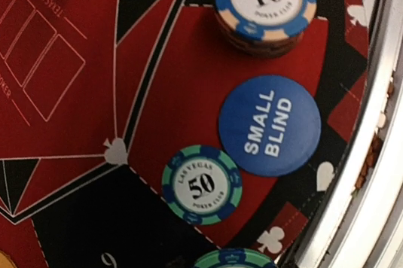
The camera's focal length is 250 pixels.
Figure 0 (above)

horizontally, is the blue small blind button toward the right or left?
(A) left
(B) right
(B)

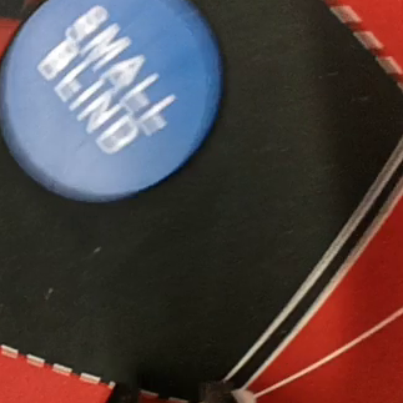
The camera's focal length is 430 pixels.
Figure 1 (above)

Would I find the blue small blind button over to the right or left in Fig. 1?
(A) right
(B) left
(B)

